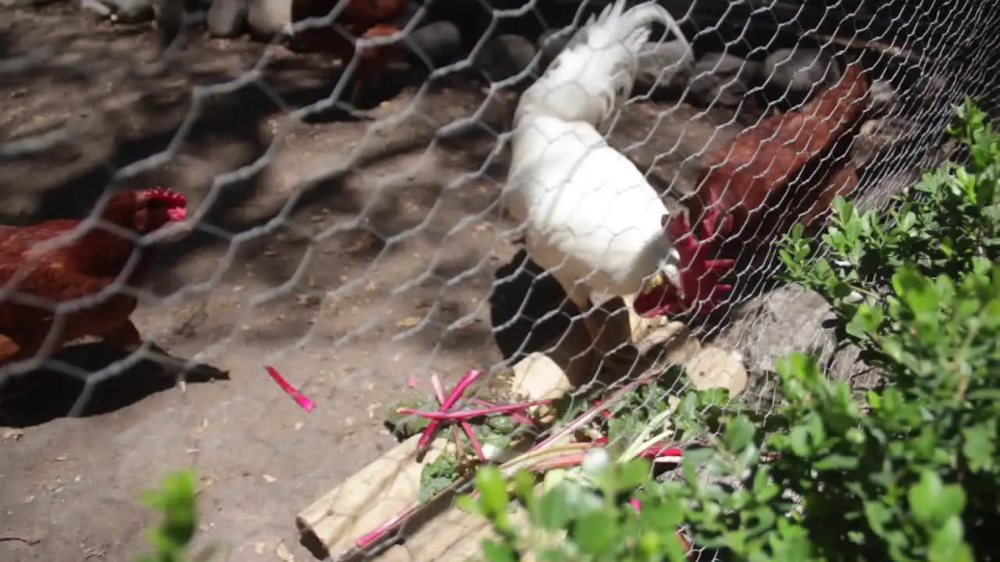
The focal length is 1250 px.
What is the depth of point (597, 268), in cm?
148.3
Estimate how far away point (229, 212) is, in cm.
200.8
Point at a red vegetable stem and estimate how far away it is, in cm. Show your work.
Location: (472, 412)
Endpoints: (398, 412), (550, 402)
Span in pixels = √((550 − 398)² + (412 − 402)²) = 152 px
Actual span ≈ 17.9 cm
Depth = focal length × actual span ÷ span in pixels = 1250 × 17.9 ÷ 152 = 147.2 cm
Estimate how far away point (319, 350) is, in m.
1.71
